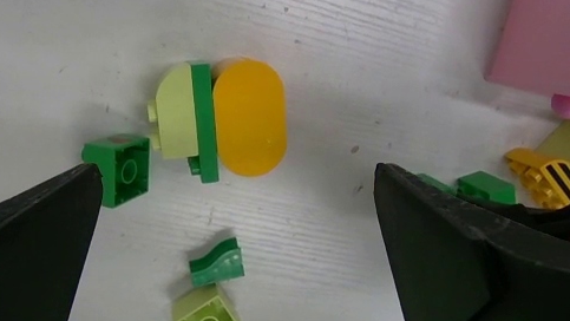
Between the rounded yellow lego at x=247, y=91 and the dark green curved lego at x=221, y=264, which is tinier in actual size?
the dark green curved lego
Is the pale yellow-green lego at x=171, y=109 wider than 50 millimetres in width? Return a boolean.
false
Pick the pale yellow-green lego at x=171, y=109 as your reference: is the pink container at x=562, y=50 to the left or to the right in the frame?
right
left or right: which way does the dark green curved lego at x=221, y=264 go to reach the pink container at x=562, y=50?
right
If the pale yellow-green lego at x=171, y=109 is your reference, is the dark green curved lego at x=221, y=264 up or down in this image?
down
